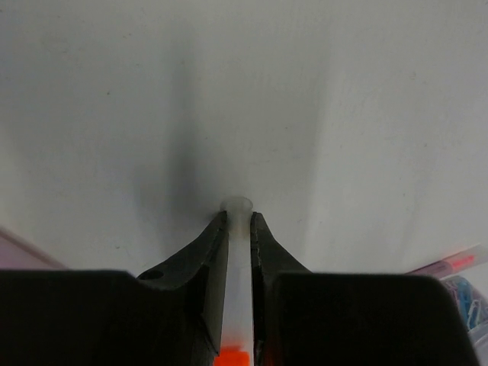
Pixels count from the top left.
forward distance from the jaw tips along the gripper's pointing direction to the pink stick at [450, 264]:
2.7 centimetres
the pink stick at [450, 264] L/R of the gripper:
right
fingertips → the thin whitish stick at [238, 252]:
2.8 centimetres
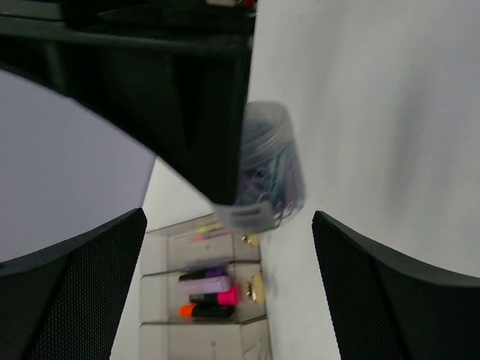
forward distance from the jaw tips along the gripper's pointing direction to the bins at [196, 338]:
2.9 centimetres
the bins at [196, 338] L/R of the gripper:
left
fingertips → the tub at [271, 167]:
3.4 centimetres
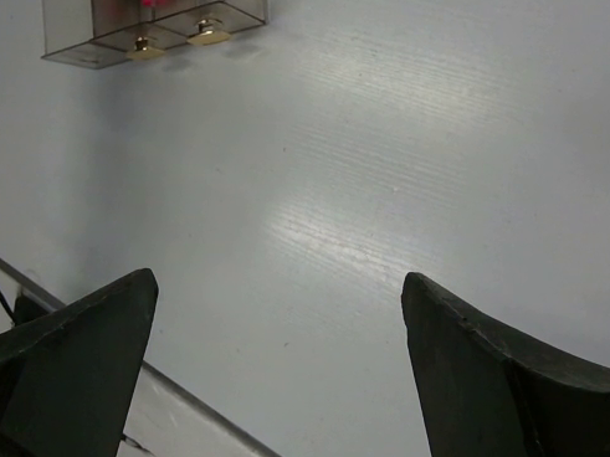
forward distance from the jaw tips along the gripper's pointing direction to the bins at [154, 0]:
37.9 centimetres
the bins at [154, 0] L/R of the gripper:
left
